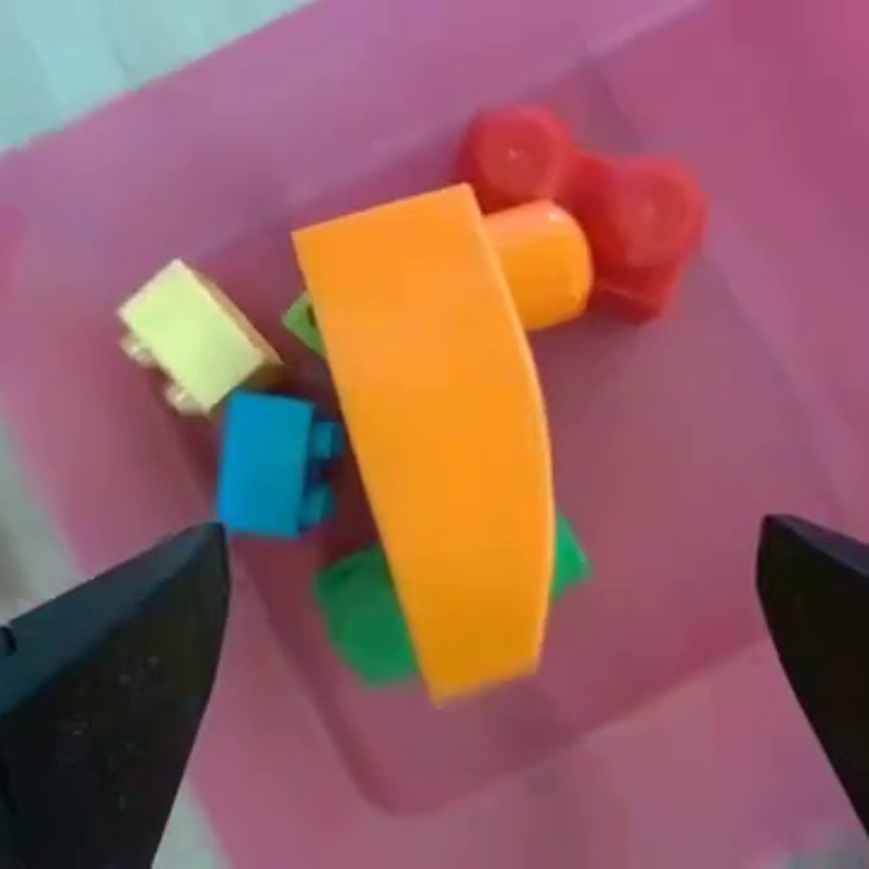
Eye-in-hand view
If a zoomed-in crop is centered on the red round-knobbed brick at pixel (599, 206) and I want it on the pale yellow studded brick at pixel (194, 336) instead, which way do I slide the crop, left or right?
(1) right
(2) left

(2) left

After mirroring the image left-to-right, would the pale yellow studded brick at pixel (194, 336) sit to the right or left of the red round-knobbed brick at pixel (599, 206)?
(1) left
(2) right

(2) right

If the small blue brick at pixel (264, 459) were moved to the opposite side of the gripper, would it then be to the left of the gripper from the camera's view?
(1) no
(2) yes

(1) no

